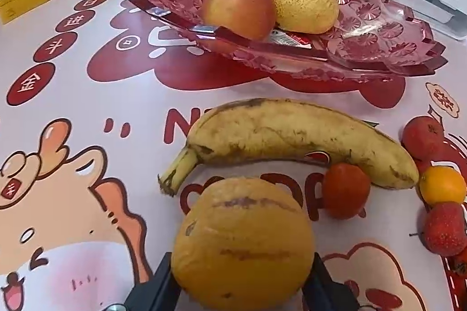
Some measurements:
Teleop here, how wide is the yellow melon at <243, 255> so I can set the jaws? 4.8 centimetres
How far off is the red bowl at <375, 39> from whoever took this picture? 22.7 centimetres
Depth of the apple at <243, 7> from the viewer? 18.4 centimetres
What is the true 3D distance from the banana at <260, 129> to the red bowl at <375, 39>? 19.4 centimetres
